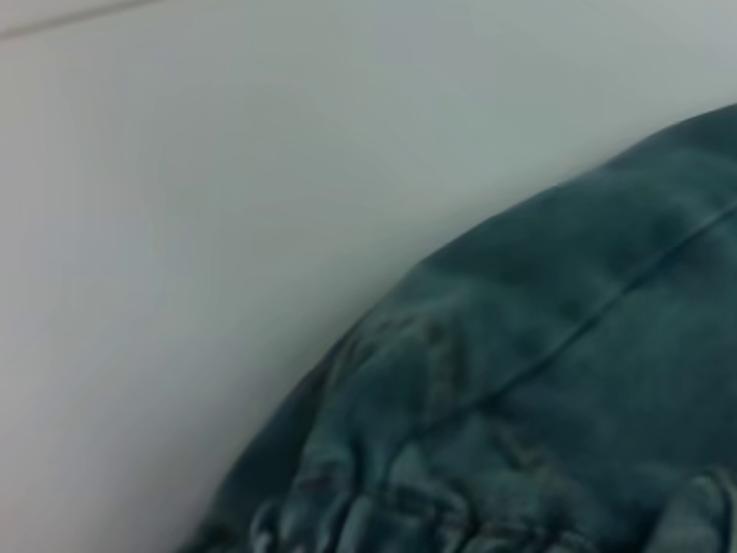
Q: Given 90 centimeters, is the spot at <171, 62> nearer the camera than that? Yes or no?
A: Yes
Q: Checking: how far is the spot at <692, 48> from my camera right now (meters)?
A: 0.433
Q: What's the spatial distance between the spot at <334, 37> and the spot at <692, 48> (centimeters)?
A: 13.4
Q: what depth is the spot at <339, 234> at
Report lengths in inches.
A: 13.8
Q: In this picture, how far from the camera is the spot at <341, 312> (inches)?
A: 13.1
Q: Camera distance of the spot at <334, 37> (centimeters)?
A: 40.2
